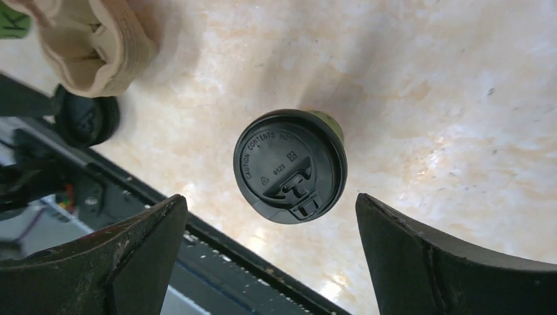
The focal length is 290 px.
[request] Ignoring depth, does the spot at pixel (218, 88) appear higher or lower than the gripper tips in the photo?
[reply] higher
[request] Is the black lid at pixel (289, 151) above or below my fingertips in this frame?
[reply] above
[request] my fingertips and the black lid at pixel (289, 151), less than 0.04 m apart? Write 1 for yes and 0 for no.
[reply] 0
